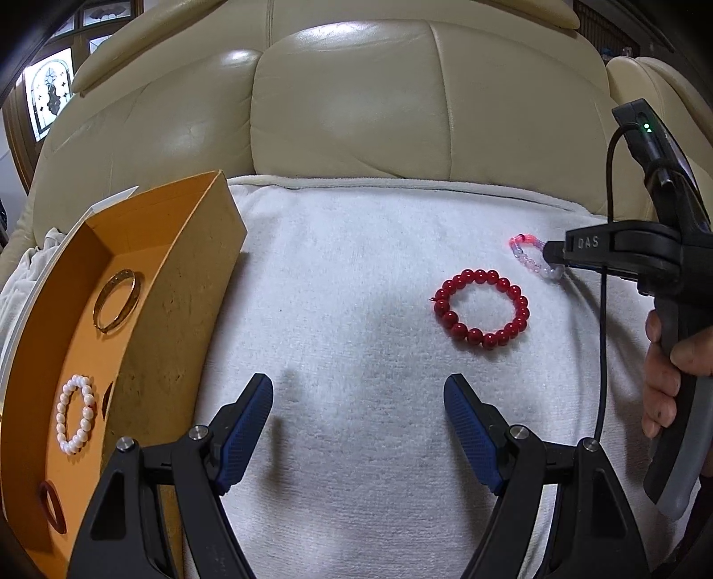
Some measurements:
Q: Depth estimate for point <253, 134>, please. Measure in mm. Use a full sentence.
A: From the lens, point <253, 134> is about 289 millimeters away.
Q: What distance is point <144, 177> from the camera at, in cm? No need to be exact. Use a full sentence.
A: Point <144, 177> sits 28 centimeters from the camera.
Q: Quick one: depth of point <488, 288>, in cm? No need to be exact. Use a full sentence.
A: The estimated depth of point <488, 288> from the camera is 17 centimeters.
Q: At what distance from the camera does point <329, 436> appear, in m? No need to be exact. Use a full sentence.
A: From the viewpoint of this photo, point <329, 436> is 0.12 meters away.
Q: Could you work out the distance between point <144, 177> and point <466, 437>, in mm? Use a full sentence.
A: From point <144, 177> to point <466, 437> it is 461 millimeters.
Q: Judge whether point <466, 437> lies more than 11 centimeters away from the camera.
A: no
